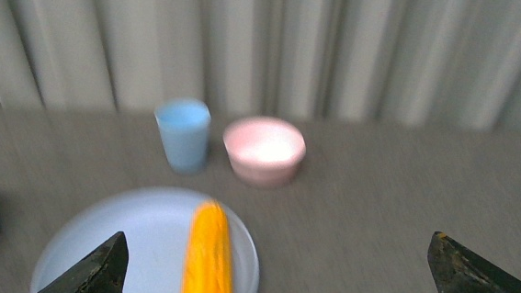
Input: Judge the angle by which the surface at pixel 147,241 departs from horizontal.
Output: 2 deg
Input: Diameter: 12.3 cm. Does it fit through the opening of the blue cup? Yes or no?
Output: No
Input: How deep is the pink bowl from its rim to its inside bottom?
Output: 4.5 cm
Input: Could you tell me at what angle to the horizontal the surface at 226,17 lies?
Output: 90 deg
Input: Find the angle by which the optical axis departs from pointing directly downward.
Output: 57 deg
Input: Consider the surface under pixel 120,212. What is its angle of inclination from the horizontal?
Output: 51 deg
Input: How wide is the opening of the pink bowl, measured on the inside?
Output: 11.3 cm
